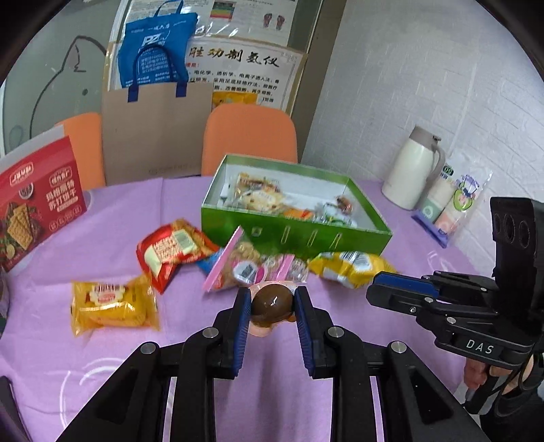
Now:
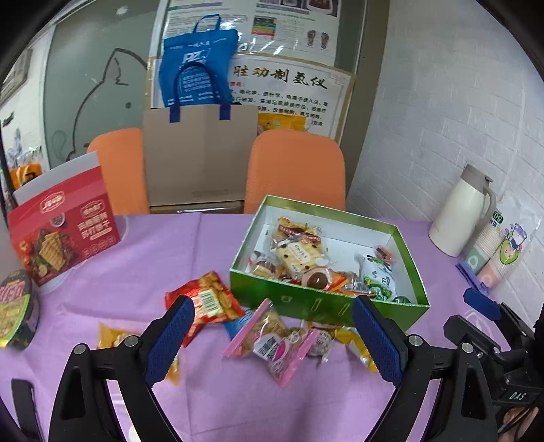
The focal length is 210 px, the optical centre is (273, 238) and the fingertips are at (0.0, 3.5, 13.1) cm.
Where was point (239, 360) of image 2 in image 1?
[218, 295]
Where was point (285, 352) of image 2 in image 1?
[264, 275]
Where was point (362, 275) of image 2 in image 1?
[324, 214]
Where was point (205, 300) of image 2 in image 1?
[179, 239]
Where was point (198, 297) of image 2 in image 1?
[171, 237]
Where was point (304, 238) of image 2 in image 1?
[266, 187]
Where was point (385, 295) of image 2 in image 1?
[348, 226]
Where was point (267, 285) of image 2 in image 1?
[238, 218]
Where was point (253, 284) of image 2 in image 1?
[223, 222]
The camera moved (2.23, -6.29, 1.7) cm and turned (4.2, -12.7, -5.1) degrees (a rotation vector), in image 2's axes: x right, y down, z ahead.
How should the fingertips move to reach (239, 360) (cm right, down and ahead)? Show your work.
Same point in image 1: (218, 295)
Lens distortion: too large to triangulate
Depth: about 21.8 cm
Right of the camera: about -4.0 cm
Down from the camera: about 14.5 cm
Offset = (right, down, depth) - fingertips = (-4.0, 14.5, 21.8) - (0.0, 3.5, 13.1) = (-4.0, 11.0, 8.7) cm
If I closed now, would that point be between the fingertips? no
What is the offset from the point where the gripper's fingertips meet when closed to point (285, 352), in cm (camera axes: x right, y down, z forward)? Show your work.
Same point in image 1: (264, 275)
Lens distortion: too large to triangulate
Depth: about 19.6 cm
Right of the camera: about 1.2 cm
Down from the camera: about 11.9 cm
Offset = (right, down, depth) - fingertips = (1.2, 11.9, 19.6) - (0.0, 3.5, 13.1) = (1.2, 8.4, 6.5) cm
If I closed now, would that point be between the fingertips? no
